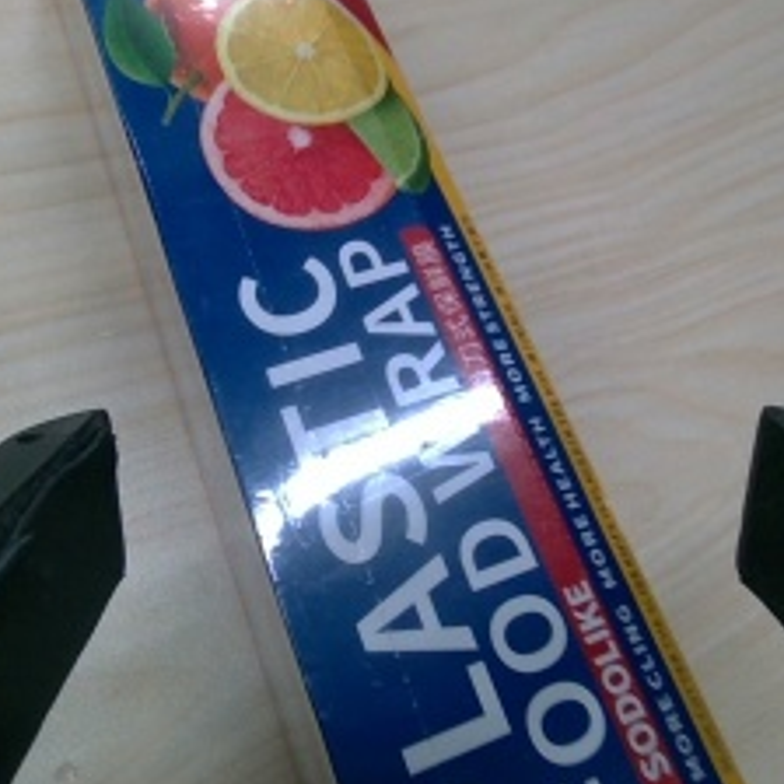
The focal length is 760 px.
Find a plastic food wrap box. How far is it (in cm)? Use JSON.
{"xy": [502, 698], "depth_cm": 9.3}
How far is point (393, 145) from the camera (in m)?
0.122
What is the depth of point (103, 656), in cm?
13.5
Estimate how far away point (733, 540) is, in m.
0.170
